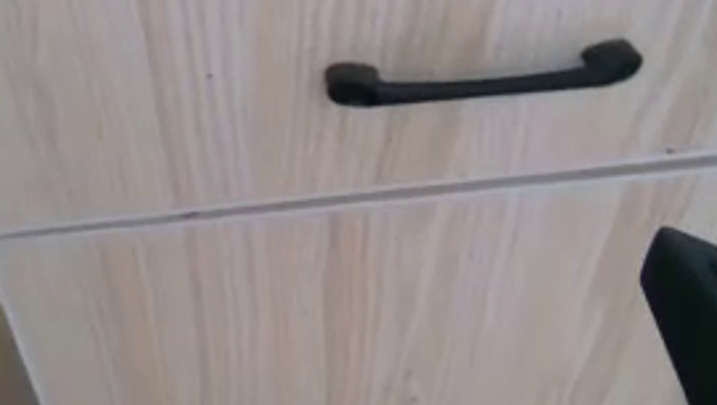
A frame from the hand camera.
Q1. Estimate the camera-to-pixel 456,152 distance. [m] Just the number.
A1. 0.425

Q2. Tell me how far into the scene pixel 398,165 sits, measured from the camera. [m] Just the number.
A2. 0.422

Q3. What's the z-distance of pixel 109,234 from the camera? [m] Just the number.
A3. 0.411

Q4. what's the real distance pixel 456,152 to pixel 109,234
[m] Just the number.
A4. 0.171

